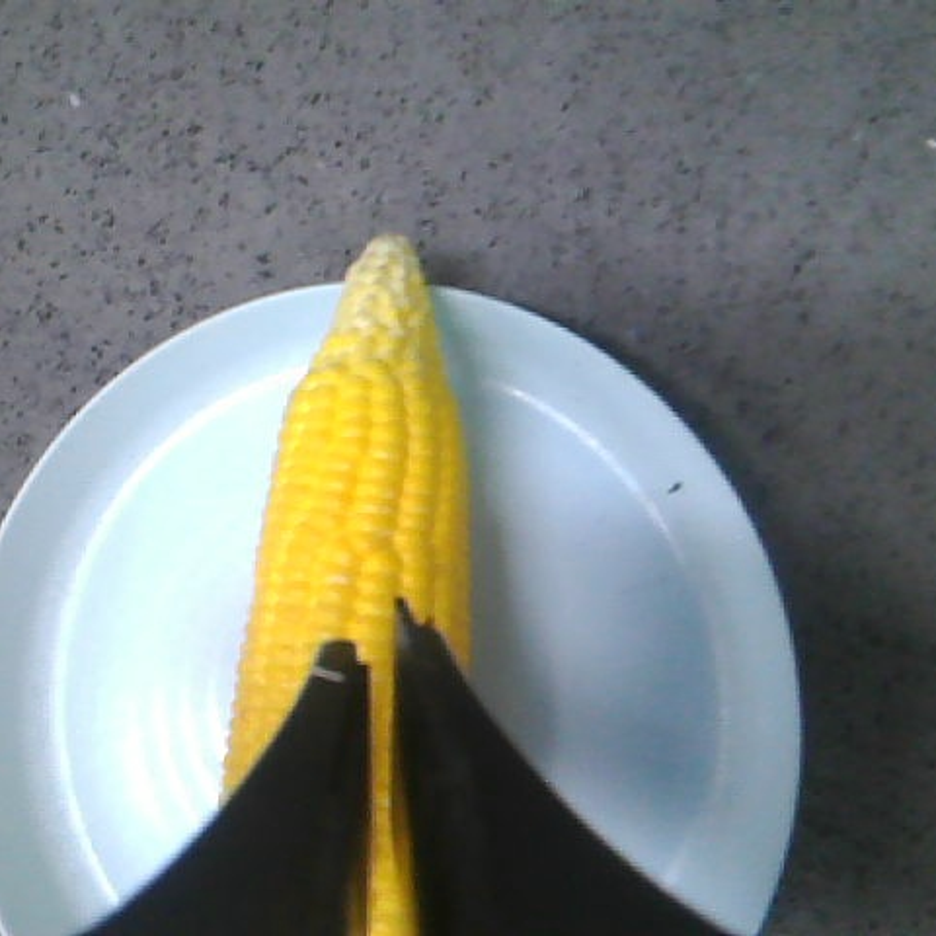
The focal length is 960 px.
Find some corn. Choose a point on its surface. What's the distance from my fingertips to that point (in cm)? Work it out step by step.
Where the fingertips would meet: pixel (390, 709), depth: about 11.7 cm
Corn: pixel (365, 515), depth: about 18.4 cm
Ahead = object depth - fingertip depth = 18.4 - 11.7 = 6.7 cm
Right of the fingertips: about -0.3 cm
Down from the fingertips: about -1.8 cm
Distance = sqrt(ahead^2 + right^2 + down^2) = sqrt(6.7^2 + (-0.3)^2 + (-1.8)^2) = 6.9 cm
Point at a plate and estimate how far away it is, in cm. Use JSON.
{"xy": [634, 652], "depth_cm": 20.8}
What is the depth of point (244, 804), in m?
0.078
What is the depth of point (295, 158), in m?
0.254
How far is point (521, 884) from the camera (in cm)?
6.6
